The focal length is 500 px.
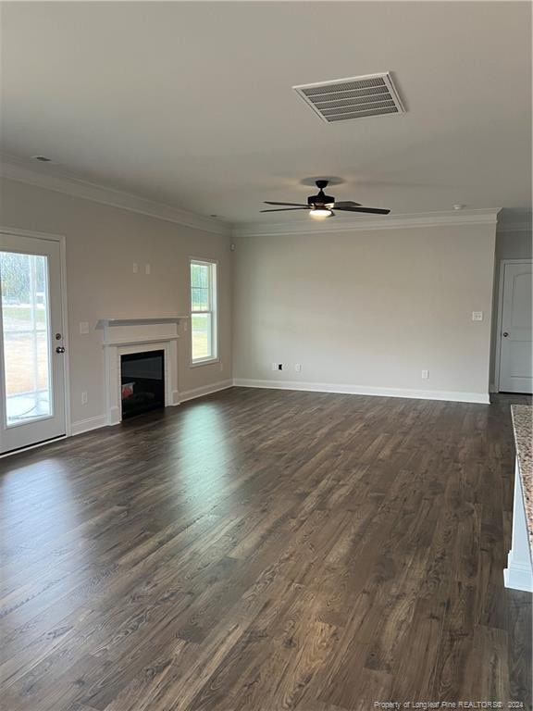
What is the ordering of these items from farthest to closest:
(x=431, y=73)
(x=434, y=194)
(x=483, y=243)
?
(x=483, y=243)
(x=434, y=194)
(x=431, y=73)

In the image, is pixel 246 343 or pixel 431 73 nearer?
pixel 431 73

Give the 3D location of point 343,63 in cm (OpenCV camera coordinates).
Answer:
(40, -151, 258)

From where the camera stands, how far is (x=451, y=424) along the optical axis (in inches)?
230

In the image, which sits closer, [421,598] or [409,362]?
[421,598]

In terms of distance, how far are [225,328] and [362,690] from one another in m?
6.79

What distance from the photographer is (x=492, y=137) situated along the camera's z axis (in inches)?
148

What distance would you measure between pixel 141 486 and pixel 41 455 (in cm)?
133

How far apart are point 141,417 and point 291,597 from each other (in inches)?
164

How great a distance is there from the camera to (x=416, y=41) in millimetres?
2363

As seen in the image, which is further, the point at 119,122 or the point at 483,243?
the point at 483,243

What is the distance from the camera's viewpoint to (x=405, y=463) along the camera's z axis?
14.6 ft

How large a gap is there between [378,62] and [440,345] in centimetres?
528

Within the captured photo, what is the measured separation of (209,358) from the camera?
797cm

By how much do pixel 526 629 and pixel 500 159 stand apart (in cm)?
376

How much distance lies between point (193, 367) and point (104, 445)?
105 inches

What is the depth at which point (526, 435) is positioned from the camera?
210cm

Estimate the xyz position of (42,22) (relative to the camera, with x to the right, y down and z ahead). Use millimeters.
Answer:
(-1018, -1509, 2260)

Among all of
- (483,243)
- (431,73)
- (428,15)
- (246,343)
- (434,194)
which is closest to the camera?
(428,15)

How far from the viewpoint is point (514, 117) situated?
3.34 metres

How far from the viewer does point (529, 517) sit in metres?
1.27

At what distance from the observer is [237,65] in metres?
2.62

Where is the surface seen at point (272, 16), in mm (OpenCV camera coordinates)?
(26, -1468, 2156)
